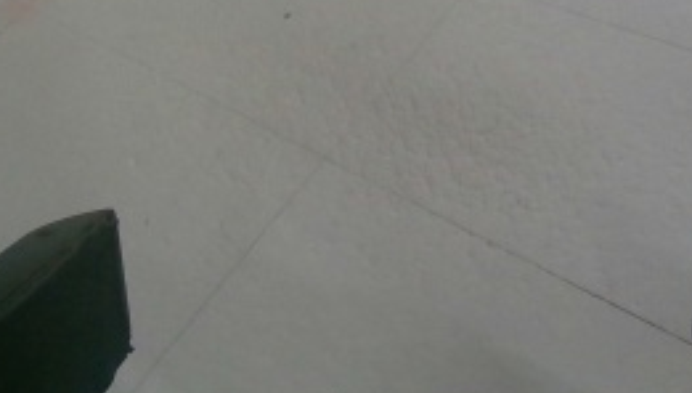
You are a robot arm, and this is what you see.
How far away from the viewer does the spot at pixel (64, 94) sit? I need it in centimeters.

20.4 cm

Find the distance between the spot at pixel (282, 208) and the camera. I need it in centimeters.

16.8 cm

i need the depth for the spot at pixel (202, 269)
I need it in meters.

0.161 m

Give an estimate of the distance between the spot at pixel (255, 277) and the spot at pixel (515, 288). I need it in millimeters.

69 mm

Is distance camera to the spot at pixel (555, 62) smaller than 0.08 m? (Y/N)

N

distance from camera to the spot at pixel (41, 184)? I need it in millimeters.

184 mm

